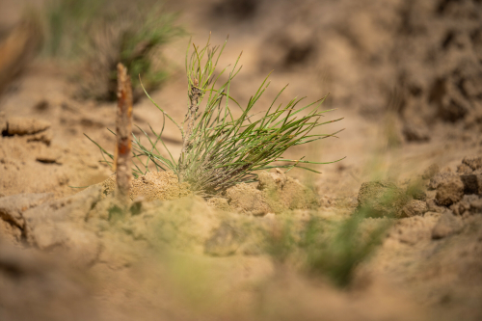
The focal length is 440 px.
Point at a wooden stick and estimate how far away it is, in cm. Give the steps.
Position in the image: (123, 134)
Edge pixels: (122, 201), (123, 66)
Apparent size = √((123 − 122)² + (201 − 66)²) = 135 px
Actual size ≈ 7.5 cm
Depth = focal length × actual size / apparent size = 440 × 7.5 / 135 = 24.4 cm
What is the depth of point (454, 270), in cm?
21.0
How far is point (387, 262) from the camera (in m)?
0.231
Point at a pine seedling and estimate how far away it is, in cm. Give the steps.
Position in the image: (228, 134)
Edge pixels: (101, 149), (340, 119)
Apparent size = √((340 − 101)² + (149 − 119)²) = 241 px
Actual size ≈ 16.9 cm
Depth = focal length × actual size / apparent size = 440 × 16.9 / 241 = 30.9 cm
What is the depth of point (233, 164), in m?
0.301
